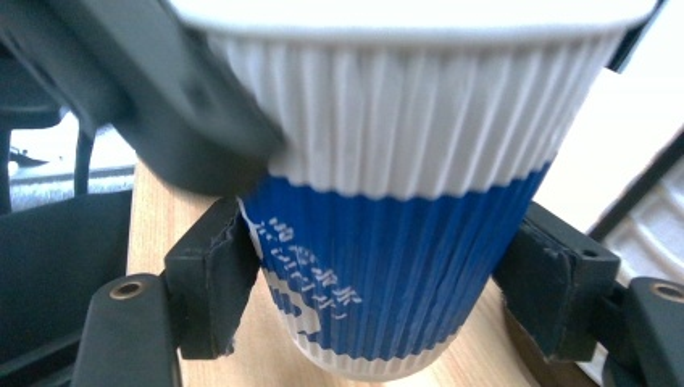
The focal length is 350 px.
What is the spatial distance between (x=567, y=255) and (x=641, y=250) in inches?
3.03

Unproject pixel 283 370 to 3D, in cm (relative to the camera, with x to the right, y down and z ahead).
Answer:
(-2.3, 7.1, 14.0)

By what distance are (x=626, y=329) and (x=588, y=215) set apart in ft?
0.712

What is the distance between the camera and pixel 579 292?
6.6cm

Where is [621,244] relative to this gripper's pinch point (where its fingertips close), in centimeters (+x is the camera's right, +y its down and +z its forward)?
(9.1, 1.2, 1.2)

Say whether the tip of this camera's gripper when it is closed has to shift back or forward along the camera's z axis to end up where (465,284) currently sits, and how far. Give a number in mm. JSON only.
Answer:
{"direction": "back", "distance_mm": 44}

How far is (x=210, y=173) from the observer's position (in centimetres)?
4.2

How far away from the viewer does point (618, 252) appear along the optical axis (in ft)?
0.411

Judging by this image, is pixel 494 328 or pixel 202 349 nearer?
pixel 202 349

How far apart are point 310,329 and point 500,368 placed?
11.7 centimetres

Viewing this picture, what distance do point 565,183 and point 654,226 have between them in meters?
0.168

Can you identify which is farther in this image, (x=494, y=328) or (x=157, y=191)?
(x=157, y=191)

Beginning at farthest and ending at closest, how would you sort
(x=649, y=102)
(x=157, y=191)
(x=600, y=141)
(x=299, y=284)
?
(x=649, y=102) → (x=600, y=141) → (x=157, y=191) → (x=299, y=284)

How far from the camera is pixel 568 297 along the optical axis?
6.7 centimetres

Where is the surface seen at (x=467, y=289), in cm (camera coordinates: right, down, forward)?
(2.5, 1.9, 7.0)

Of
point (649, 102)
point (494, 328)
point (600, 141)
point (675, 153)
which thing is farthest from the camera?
point (649, 102)

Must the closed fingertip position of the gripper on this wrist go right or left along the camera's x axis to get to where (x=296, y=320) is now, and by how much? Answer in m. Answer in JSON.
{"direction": "left", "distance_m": 0.019}

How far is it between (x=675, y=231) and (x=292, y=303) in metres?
0.120

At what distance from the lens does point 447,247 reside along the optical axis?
5.8cm

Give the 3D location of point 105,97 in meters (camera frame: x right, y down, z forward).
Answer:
(-0.026, -0.011, 0.038)

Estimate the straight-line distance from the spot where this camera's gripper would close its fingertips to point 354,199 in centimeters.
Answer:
6.3

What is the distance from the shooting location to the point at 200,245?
0.221 feet

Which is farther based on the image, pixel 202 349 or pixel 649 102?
pixel 649 102

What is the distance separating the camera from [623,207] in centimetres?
11.7

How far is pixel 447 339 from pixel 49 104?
0.349 m

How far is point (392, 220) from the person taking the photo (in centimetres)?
5.2

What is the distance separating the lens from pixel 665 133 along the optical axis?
1.178ft
